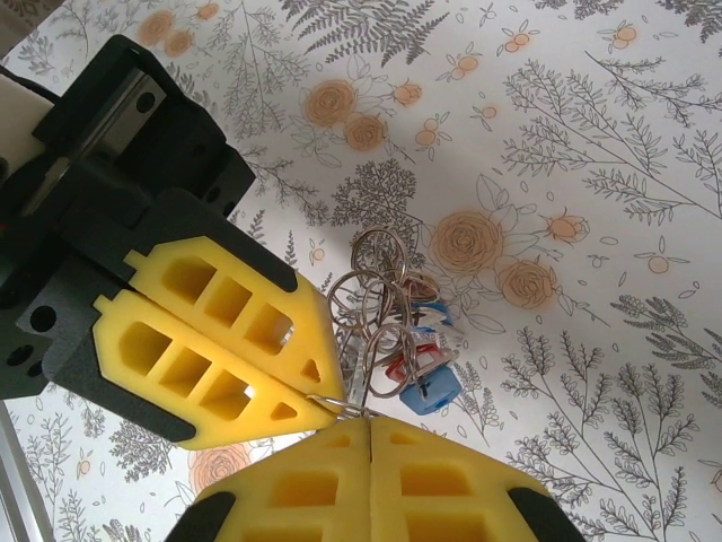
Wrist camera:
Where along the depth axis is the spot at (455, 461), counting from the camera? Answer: about 7.0 cm
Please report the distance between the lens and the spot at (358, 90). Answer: about 31.4 cm
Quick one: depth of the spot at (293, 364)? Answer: about 11.2 cm
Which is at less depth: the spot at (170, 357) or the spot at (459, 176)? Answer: the spot at (170, 357)
